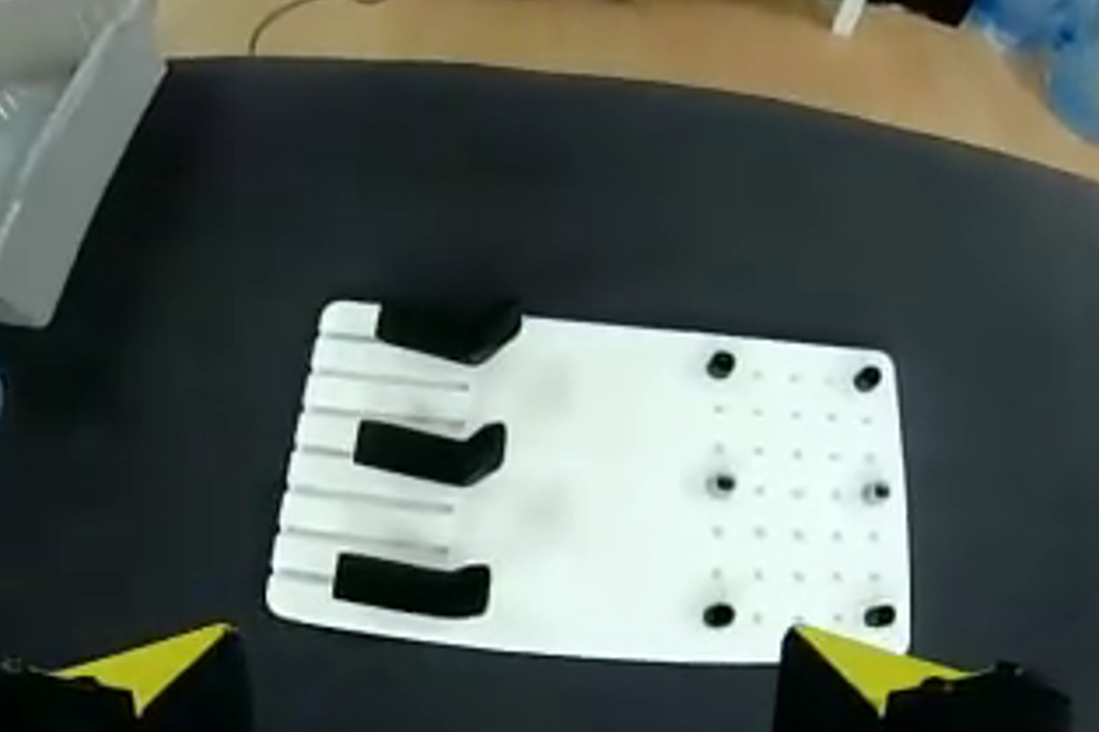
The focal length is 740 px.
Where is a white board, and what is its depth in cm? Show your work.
Pixel: (607, 541)
Endpoints: (584, 655), (617, 327)
Span in pixels = sqrt((617 - 584)**2 + (655 - 327)**2) = 330 px
Real span ~ 15.6 cm
Distance = focal length * real span / span in pixels = 740 * 15.6 / 330 = 35.0 cm
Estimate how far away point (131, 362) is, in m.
0.359
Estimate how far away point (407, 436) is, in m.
0.317
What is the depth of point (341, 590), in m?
0.286
